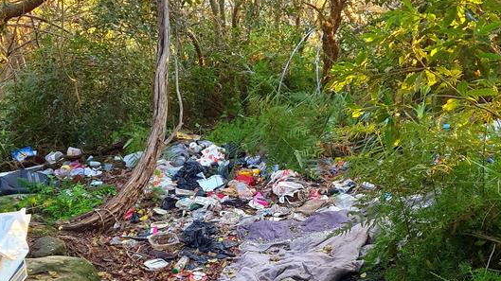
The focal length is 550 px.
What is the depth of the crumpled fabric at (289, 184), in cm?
446.9
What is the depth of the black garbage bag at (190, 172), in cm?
494.5
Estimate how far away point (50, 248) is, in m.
3.275
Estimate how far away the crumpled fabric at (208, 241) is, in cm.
378.6
